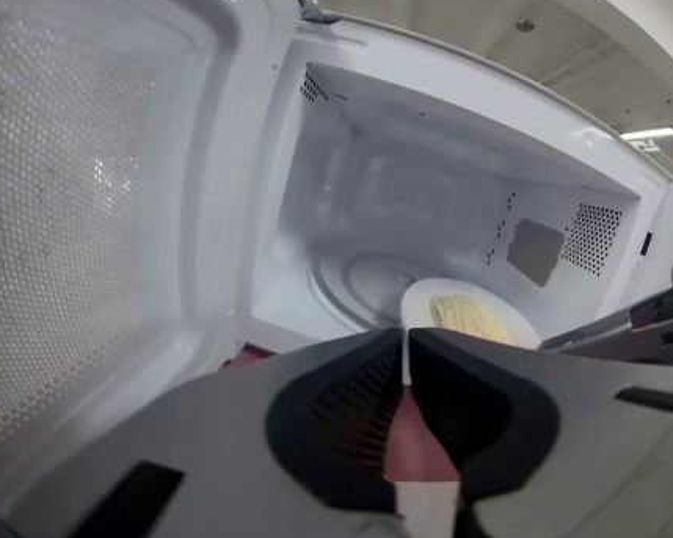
Please estimate how far the point at <563, 339> lies from the point at <554, 149>.
A: 4.8 inches
B: 2.2 inches
A: 4.8 inches
Less than 2.7 inches between the lens and the point at <563, 339>?
A: Yes
B: No
B: No
I wonder if the point at <540, 143> is further away from the camera than the point at <595, 294>.
A: No
B: Yes
A: No
Distance between the point at <595, 294> and the point at <425, 414> please
A: 3.6 inches
B: 7.4 inches
B: 7.4 inches
Work out whether the point at <425, 414> or the point at <247, 275> is the more distant one.
A: the point at <425, 414>
B: the point at <247, 275>
B: the point at <247, 275>
How much distance separates the camera from the point at <554, 149>?
A: 3.7 inches
B: 7.2 inches
A: 3.7 inches
